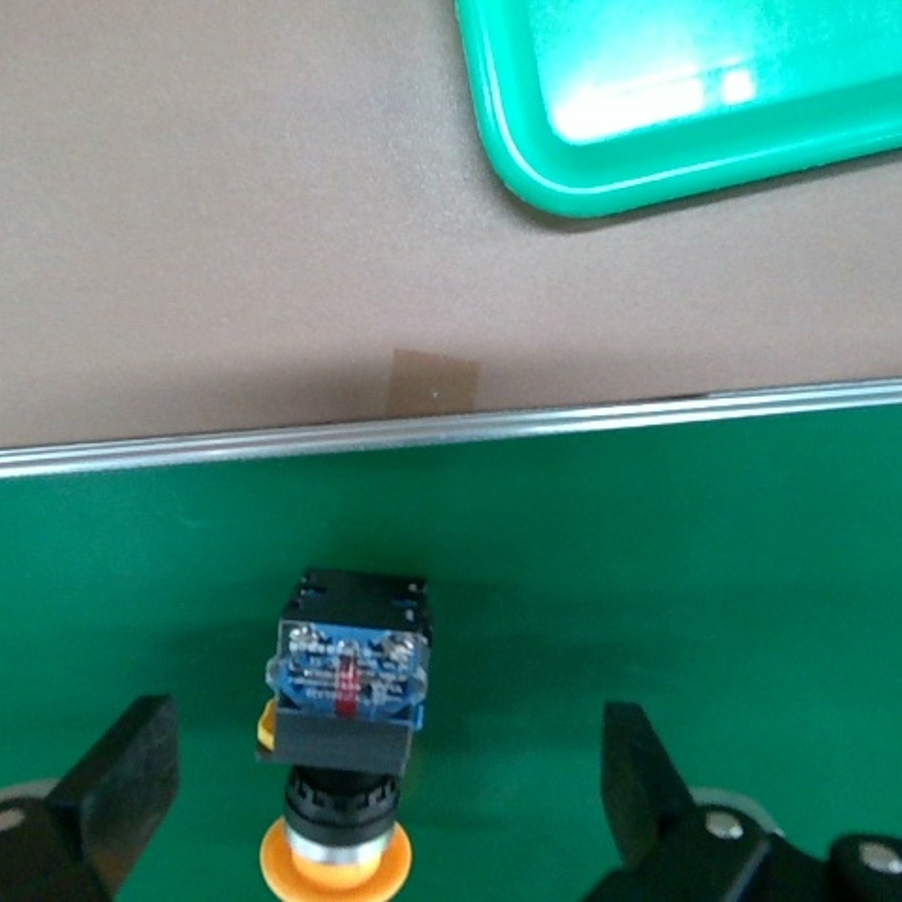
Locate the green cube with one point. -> I can't spot any green cube.
